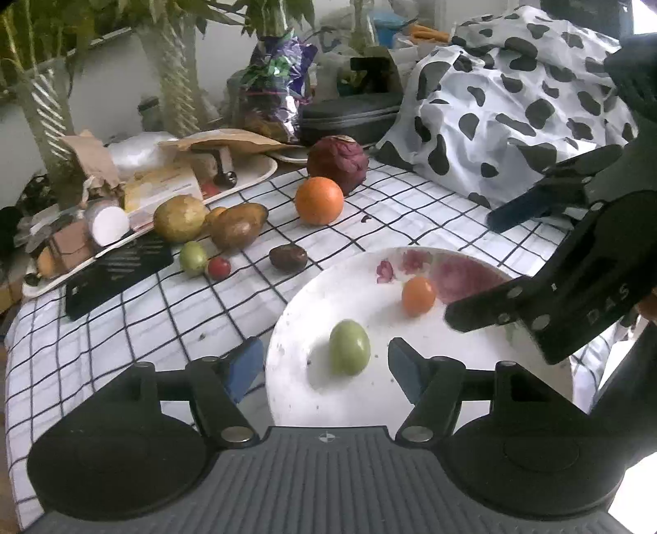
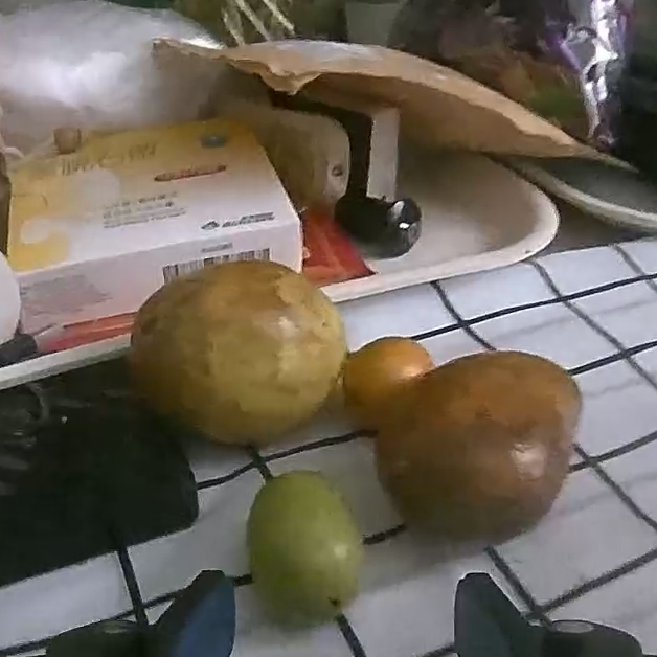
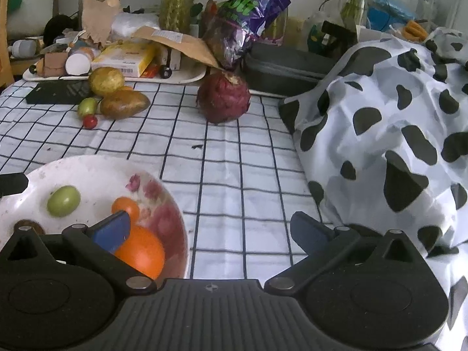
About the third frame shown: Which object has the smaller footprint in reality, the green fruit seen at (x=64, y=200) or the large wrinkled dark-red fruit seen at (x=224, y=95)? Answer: The green fruit
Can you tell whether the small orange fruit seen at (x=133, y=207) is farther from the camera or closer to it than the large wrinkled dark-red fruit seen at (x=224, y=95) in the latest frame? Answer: Closer
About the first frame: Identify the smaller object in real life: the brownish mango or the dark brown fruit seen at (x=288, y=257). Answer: The dark brown fruit
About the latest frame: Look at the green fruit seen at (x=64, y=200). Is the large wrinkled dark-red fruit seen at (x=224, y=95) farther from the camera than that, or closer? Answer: Farther
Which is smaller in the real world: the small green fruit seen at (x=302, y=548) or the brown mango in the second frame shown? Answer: The small green fruit
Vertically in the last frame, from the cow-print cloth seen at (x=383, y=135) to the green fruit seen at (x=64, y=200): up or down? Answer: Down
